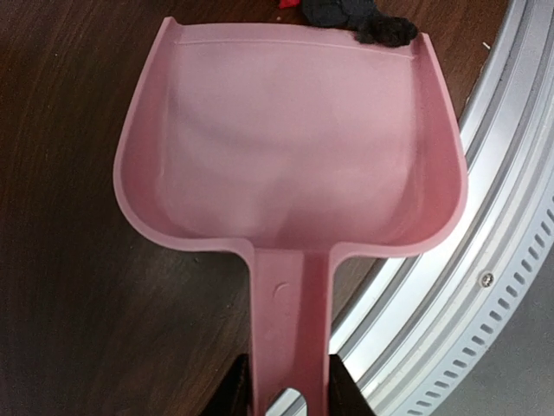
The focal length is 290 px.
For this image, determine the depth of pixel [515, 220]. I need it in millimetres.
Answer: ~156 mm
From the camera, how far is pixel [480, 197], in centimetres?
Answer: ~15.5 cm
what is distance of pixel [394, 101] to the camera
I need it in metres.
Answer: ~0.132 m
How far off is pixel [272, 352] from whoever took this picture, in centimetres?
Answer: ~8.1 cm
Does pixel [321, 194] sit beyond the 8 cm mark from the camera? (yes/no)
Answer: yes
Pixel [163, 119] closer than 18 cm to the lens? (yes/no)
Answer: yes
